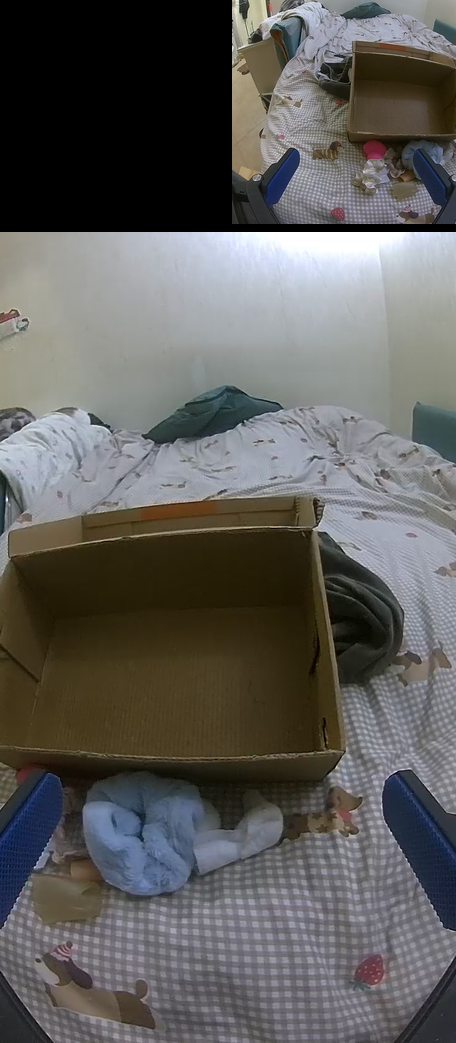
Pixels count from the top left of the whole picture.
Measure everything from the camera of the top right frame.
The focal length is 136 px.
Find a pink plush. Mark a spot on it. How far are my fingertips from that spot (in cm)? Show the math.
Where the fingertips would meet: pixel (355, 144), depth: about 13.1 cm
Pink plush: pixel (374, 149), depth: about 25.4 cm
Ahead = object depth - fingertip depth = 25.4 - 13.1 = 12.3 cm
Right of the fingertips: about 3.6 cm
Down from the fingertips: about 4.5 cm
Straight-line distance = sqrt(ahead^2 + right^2 + down^2) = sqrt(12.3^2 + 3.6^2 + 4.5^2) = 13.6 cm
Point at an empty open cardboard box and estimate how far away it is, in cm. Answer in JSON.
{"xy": [404, 102], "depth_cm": 35.4}
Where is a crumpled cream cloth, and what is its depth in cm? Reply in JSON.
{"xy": [371, 174], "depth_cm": 19.4}
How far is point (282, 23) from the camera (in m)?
0.41
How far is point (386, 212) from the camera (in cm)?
17.5
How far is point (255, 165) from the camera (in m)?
0.67
